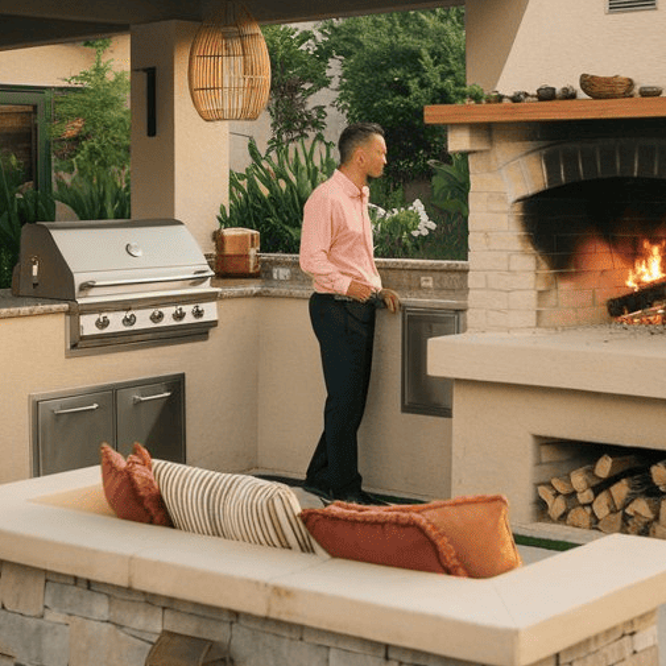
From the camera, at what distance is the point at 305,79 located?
19.6m

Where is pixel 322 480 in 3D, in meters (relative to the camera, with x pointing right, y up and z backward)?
(-0.05, -0.69, -7.05)

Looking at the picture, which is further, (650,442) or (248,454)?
(248,454)

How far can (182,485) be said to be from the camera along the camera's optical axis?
14.1 feet

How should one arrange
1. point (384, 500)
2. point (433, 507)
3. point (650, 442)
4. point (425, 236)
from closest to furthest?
point (433, 507), point (650, 442), point (384, 500), point (425, 236)

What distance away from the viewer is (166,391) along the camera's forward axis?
7302mm

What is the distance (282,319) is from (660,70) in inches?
100.0

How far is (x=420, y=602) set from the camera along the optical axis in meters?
3.54

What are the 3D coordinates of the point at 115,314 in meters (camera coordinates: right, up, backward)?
(-1.02, 0.09, -7.00)

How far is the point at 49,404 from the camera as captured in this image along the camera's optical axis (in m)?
6.79

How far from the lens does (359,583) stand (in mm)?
3690

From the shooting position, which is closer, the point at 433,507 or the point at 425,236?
the point at 433,507

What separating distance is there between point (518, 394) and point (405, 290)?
3.66ft

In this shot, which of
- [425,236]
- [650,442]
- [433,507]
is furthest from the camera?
[425,236]

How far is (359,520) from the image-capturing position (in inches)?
151

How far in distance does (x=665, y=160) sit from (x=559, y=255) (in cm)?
87

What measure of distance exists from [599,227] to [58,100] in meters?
9.83

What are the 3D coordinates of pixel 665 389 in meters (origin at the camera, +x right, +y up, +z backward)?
(1.29, -0.22, -5.76)

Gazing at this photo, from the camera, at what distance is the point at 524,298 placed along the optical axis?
6.52 metres

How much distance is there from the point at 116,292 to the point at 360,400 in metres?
1.26

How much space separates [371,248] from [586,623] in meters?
3.52

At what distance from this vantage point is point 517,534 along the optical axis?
6.27 m

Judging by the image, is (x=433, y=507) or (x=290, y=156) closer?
(x=433, y=507)
